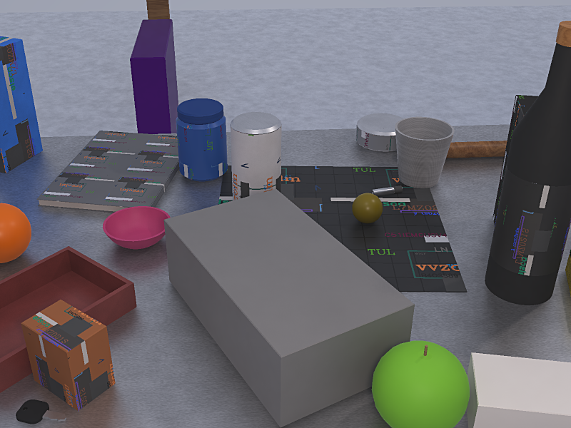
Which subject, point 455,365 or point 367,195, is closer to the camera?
point 455,365

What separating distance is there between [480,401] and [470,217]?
1.289 ft

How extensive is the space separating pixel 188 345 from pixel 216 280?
0.297 ft

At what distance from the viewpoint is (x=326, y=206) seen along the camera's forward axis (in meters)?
0.957

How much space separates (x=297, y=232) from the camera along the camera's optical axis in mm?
743

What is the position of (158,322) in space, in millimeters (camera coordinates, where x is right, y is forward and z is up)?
(-136, 745, -115)

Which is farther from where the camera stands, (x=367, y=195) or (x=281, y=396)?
(x=367, y=195)

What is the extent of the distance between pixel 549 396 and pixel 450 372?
0.295 feet

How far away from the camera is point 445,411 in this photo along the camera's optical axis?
57.3cm

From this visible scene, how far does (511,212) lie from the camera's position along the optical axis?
73.7cm

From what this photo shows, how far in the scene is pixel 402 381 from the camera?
0.579 m

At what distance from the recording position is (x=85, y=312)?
0.708 m

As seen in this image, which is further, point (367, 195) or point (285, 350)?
point (367, 195)

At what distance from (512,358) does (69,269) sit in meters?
0.497

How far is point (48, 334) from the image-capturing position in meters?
0.618

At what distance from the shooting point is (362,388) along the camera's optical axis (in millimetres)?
657

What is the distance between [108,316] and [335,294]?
251 millimetres

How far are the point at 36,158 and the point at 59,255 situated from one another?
334 millimetres

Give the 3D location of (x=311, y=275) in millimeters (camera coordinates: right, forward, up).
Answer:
(25, 676, -60)

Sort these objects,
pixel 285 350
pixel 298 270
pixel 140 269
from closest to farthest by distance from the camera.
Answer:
pixel 285 350
pixel 298 270
pixel 140 269

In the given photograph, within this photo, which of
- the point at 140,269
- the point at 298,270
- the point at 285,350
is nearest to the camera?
the point at 285,350

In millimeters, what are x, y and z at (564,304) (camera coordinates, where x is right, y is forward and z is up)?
(310, 779, -100)

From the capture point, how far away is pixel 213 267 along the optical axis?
68.7 centimetres
